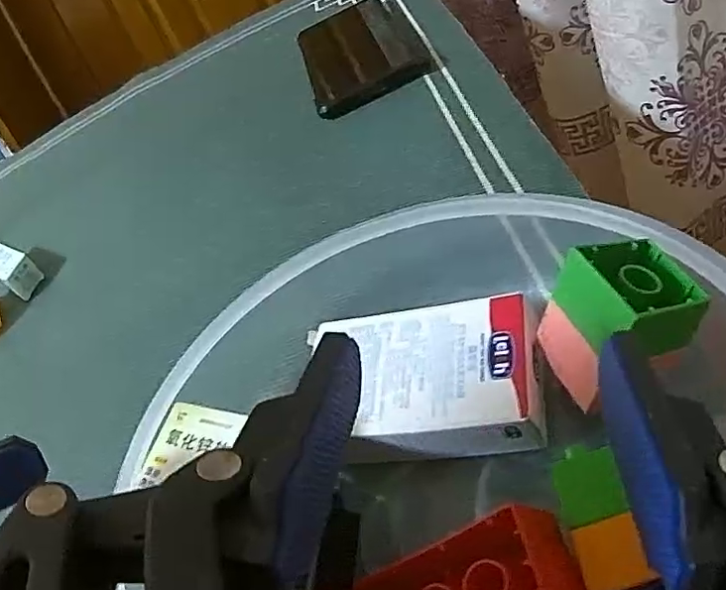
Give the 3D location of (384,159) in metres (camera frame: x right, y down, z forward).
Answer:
(0.011, -0.073, 0.324)

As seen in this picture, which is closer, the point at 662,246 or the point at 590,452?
the point at 590,452

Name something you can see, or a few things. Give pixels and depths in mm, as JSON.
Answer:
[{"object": "white box", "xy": [451, 375], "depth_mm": 185}]

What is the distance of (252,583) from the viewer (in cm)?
7.5

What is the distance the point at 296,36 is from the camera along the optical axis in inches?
20.02

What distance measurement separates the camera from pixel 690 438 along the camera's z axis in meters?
0.082

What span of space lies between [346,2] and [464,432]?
1.527ft

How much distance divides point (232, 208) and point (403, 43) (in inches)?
6.38

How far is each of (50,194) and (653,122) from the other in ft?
1.683

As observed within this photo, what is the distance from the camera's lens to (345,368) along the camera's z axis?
116 mm

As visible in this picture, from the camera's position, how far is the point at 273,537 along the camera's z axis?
0.077 metres

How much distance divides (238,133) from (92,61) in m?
1.122

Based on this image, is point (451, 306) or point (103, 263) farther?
point (103, 263)

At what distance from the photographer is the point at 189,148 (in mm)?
440

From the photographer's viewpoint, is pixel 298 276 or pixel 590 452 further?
pixel 298 276

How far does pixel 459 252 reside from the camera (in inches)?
8.79

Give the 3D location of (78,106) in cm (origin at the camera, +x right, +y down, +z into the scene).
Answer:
(-73.1, -43.1, 136.3)

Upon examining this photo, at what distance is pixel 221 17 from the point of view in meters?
1.265
